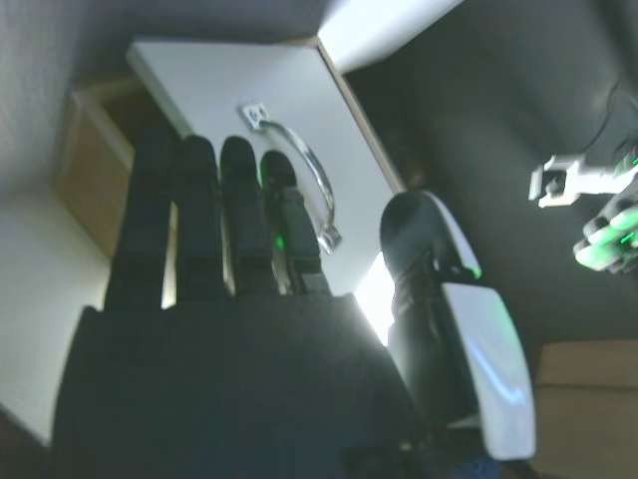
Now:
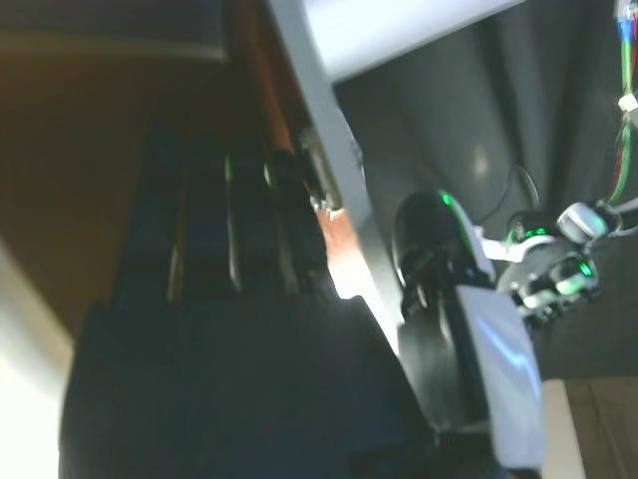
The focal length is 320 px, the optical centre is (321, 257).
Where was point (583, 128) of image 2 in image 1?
out of view
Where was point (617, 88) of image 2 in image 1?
out of view
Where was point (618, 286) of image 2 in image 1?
out of view
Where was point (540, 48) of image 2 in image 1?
out of view
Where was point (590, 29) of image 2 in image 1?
out of view
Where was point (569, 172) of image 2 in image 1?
out of view
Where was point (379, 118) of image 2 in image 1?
[460, 70]
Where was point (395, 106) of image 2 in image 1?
[476, 54]
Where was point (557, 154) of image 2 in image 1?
out of view
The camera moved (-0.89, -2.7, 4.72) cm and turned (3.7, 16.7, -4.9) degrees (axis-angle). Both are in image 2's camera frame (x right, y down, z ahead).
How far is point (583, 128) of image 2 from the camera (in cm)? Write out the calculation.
Same point in image 1: out of view, so can't triangulate
Estimated depth ~ 67.6 cm
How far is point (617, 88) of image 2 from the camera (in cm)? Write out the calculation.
Same point in image 1: out of view, so can't triangulate
Estimated depth ~ 62.8 cm
